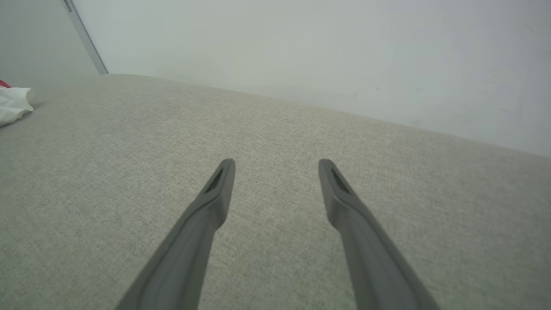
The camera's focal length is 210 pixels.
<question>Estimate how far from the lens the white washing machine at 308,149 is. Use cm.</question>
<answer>Not in the image</answer>
<question>Point to the plain pale wall.</question>
<answer>344,51</answer>
<question>How far away from the viewer does the point at 461,100 sit (cm)?</question>
<answer>Approximately 36.7 centimeters</answer>
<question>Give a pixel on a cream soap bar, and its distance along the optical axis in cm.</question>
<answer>Not in view</answer>
<question>I want the one farther from the camera, the point at 241,42 or the point at 339,167.</question>
<answer>The point at 241,42</answer>
